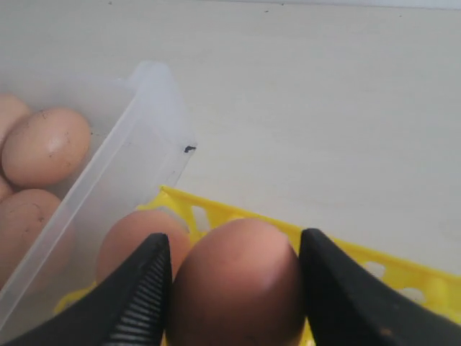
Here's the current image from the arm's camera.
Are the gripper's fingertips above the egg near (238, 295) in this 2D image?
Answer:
Yes.
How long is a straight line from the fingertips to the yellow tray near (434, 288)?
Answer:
Looks like 0.096 metres.
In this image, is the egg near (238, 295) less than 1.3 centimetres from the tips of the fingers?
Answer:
No
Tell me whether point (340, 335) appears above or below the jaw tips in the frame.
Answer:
Point (340, 335) appears below the jaw tips in the frame.
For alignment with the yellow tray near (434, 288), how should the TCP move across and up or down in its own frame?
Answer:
It's 0.087 metres right and 0.033 metres down in the gripper's frame.
